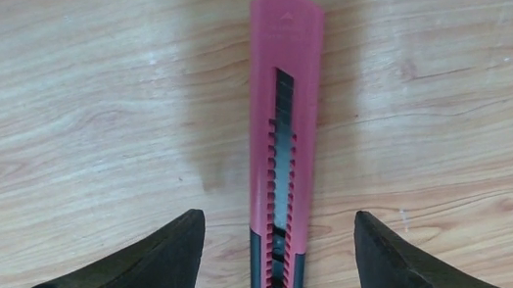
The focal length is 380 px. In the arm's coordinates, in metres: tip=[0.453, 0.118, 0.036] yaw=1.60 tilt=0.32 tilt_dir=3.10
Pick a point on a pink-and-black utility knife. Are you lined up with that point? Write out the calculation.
Pink-and-black utility knife: at (288, 22)
Going straight down, the gripper lands at: (278, 216)
Error right in the picture ≈ 0.004 m
Error up in the picture ≈ 0.074 m
Picture right, in the arm's axes = (cos(yaw), sin(yaw)) = (cos(1.60), sin(1.60)) = (-0.029, 1.000)
Picture up, in the arm's axes = (-sin(yaw), cos(yaw)) = (-1.000, -0.029)
Move = error right * picture right + error up * picture up = 0.004 * (-0.029, 1.000) + 0.074 * (-1.000, -0.029) = (-0.074, 0.002) m
Goal = tip + move = (0.453, 0.118) + (-0.074, 0.002) = (0.379, 0.120) m
Distance to move = sqrt((-0.074)^2 + 0.002^2) = 0.074 m
Lined up (within 0.02 m)? 0.074 >= 0.02, so no
